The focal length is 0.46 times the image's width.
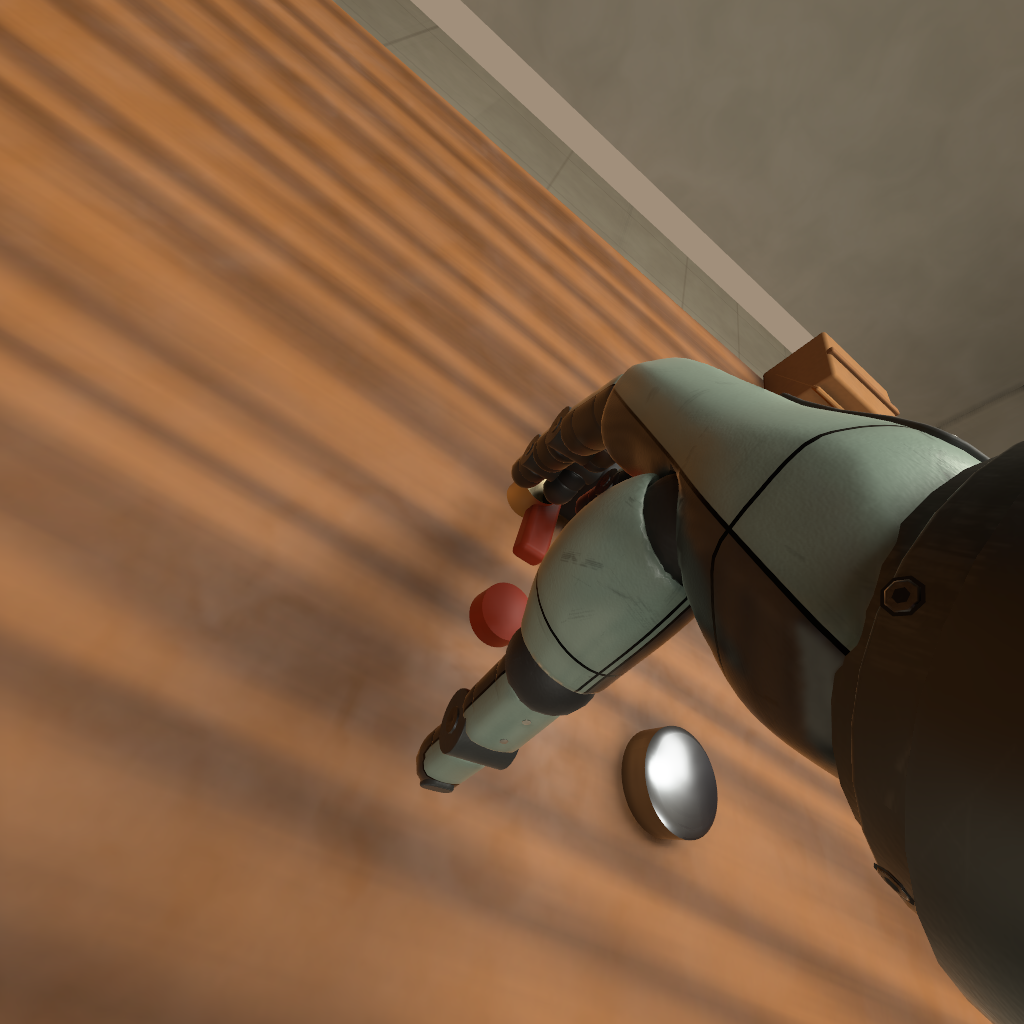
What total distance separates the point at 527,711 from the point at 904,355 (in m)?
4.802

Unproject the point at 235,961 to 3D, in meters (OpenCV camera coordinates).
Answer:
(-0.086, 0.140, 0.156)

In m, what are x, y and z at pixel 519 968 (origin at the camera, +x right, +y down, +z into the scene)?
(0.003, 0.179, 0.197)

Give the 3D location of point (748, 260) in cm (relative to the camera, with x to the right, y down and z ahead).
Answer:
(166.9, -177.5, 354.5)

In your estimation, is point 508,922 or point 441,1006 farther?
point 508,922

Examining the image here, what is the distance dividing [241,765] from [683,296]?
305.0 centimetres

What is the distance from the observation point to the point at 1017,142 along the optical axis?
2769mm

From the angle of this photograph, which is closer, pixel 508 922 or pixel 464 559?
pixel 508 922

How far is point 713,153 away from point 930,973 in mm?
3941

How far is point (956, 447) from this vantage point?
0.214ft

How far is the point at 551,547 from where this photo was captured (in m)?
0.104

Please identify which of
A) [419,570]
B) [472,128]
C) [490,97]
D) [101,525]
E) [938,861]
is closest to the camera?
[938,861]

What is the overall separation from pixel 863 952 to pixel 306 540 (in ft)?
1.292

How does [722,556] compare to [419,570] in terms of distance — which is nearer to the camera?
[722,556]

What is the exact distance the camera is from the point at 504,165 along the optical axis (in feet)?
1.650

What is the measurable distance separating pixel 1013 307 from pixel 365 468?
4.779 m

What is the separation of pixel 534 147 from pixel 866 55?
187.1 cm

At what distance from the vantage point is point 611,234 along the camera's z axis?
2597mm

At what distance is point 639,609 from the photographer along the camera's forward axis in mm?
90

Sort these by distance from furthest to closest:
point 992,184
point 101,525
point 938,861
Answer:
1. point 992,184
2. point 101,525
3. point 938,861

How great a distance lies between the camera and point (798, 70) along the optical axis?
2.788 meters

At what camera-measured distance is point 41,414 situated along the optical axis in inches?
7.61

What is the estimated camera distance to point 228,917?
159 mm
